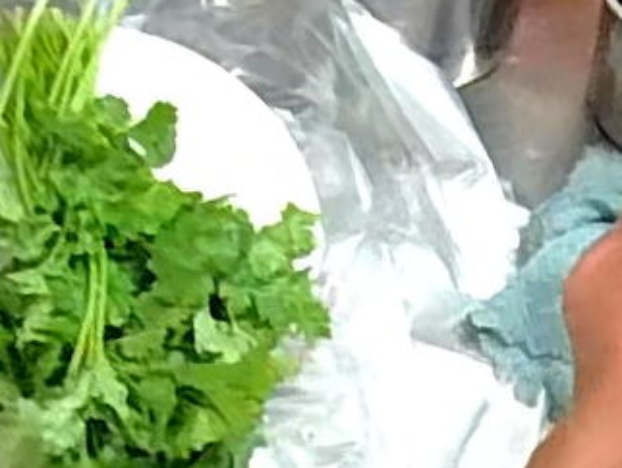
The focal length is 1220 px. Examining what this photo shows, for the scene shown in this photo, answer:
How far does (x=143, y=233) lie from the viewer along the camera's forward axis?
0.504 m

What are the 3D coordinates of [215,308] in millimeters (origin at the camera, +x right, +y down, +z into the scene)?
(-36, 28, 465)

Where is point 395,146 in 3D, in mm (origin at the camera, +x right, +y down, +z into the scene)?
(39, -41, 573)

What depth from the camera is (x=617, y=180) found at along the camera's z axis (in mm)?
551

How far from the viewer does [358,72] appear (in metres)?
0.565

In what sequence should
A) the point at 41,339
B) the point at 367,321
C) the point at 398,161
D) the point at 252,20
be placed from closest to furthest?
1. the point at 41,339
2. the point at 367,321
3. the point at 398,161
4. the point at 252,20

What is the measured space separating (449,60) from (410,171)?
0.103 m

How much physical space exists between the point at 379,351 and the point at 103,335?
0.366ft

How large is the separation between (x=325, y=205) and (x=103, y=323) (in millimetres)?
131

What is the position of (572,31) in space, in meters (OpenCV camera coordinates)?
(0.148, -0.114, 0.688)

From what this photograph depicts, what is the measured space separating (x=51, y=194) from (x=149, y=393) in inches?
4.15

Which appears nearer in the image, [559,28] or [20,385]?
[20,385]

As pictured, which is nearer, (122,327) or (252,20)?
(122,327)

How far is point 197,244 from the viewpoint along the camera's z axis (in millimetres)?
463

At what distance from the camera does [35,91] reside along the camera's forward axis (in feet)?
1.899

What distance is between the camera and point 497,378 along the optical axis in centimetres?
50.3

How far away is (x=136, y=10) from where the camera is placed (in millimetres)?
643

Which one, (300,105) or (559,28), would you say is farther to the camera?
(559,28)

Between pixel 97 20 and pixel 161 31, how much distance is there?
1.29 inches

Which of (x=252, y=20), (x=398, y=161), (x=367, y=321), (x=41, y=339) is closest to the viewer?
(x=41, y=339)

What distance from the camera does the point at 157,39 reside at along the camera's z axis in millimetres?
632

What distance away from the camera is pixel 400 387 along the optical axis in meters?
0.495

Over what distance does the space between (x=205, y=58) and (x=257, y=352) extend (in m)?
0.223
